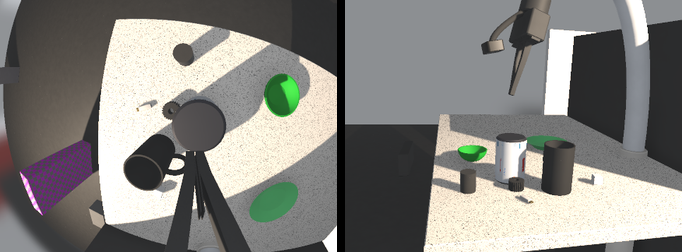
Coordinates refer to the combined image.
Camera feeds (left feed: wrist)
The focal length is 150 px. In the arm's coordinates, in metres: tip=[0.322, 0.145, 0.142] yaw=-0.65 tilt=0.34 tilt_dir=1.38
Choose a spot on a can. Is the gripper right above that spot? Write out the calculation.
Can: pixel (199, 124)
Spot straight below the gripper: (198, 123)
Error right in the picture ≈ 0.001 m
Error up in the picture ≈ -0.001 m
Picture right, in the arm's axes = (cos(yaw), sin(yaw)) = (cos(-0.65), sin(-0.65)) = (0.796, -0.605)
Picture up, in the arm's axes = (-sin(yaw), cos(yaw)) = (0.605, 0.796)
Move = error right · picture right + error up · picture up = 0.001 · (0.796, -0.605) + (-0.001) · (0.605, 0.796) = (0.000, -0.001) m
Target = tip + move = (0.322, 0.145) + (0.000, -0.001) = (0.322, 0.144) m
Distance to move = √(0.000² + (-0.001)²) = 0.001 m
Lined up (within 0.02 m)? 0.001 < 0.02, so yes
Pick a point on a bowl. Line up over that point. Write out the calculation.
Bowl: pixel (282, 94)
Spot straight below the gripper: (198, 123)
Error right in the picture ≈ 0.178 m
Error up in the picture ≈ 0.041 m
Picture right, in the arm's axes = (cos(yaw), sin(yaw)) = (cos(-0.65), sin(-0.65)) = (0.796, -0.605)
Picture up, in the arm's axes = (-sin(yaw), cos(yaw)) = (0.605, 0.796)
Move = error right · picture right + error up · picture up = 0.178 · (0.796, -0.605) + 0.041 · (0.605, 0.796) = (0.166, -0.075) m
Target = tip + move = (0.322, 0.145) + (0.166, -0.075) = (0.488, 0.070) m
Distance to move = √(0.166² + (-0.075)²) = 0.182 m
Already lined up (within 0.02 m)? 0.182 ≥ 0.02, so no
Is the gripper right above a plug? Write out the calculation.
Plug: pixel (144, 107)
Spot straight below the gripper: (198, 123)
Error right in the picture ≈ -0.114 m
Error up in the picture ≈ 0.008 m
Picture right, in the arm's axes = (cos(yaw), sin(yaw)) = (cos(-0.65), sin(-0.65)) = (0.796, -0.605)
Picture up, in the arm's axes = (-sin(yaw), cos(yaw)) = (0.605, 0.796)
Move = error right · picture right + error up · picture up = -0.114 · (0.796, -0.605) + 0.008 · (0.605, 0.796) = (-0.086, 0.075) m
Target = tip + move = (0.322, 0.145) + (-0.086, 0.075) = (0.236, 0.220) m
Distance to move = √((-0.086)² + 0.075²) = 0.114 m
Lined up (within 0.02 m)? 0.114 ≥ 0.02, so no
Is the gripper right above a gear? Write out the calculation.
Gear: pixel (166, 109)
Spot straight below the gripper: (198, 123)
Error right in the picture ≈ -0.062 m
Error up in the picture ≈ 0.006 m
Picture right, in the arm's axes = (cos(yaw), sin(yaw)) = (cos(-0.65), sin(-0.65)) = (0.796, -0.605)
Picture up, in the arm's axes = (-sin(yaw), cos(yaw)) = (0.605, 0.796)
Move = error right · picture right + error up · picture up = -0.062 · (0.796, -0.605) + 0.006 · (0.605, 0.796) = (-0.046, 0.042) m
Target = tip + move = (0.322, 0.145) + (-0.046, 0.042) = (0.276, 0.187) m
Distance to move = √((-0.046)² + 0.042²) = 0.062 m
Lined up (within 0.02 m)? 0.062 ≥ 0.02, so no
